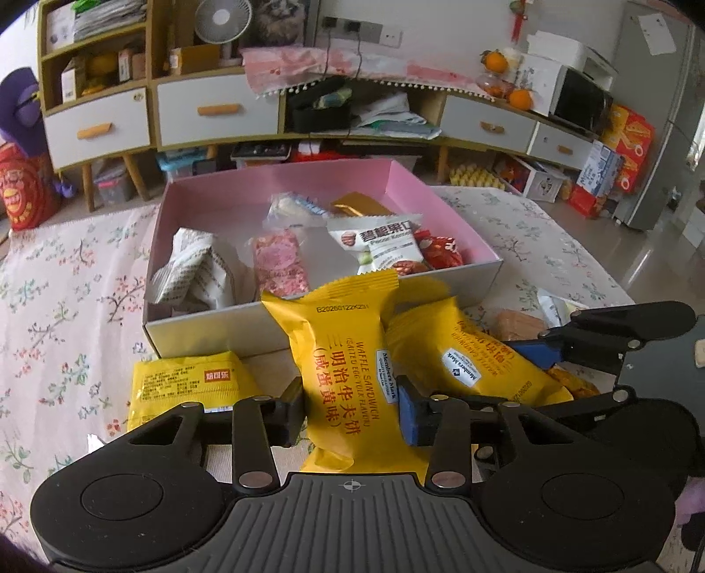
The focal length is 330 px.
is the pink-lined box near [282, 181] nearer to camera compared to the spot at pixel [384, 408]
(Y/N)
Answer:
N
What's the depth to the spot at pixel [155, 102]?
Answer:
Roughly 66.4 cm from the viewpoint.
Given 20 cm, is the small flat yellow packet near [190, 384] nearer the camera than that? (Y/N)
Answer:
Y
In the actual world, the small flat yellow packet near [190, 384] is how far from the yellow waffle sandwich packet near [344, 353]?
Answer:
Around 9.0 cm, point to point.
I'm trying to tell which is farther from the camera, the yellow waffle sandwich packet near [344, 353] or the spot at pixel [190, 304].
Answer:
The spot at pixel [190, 304] is more distant.
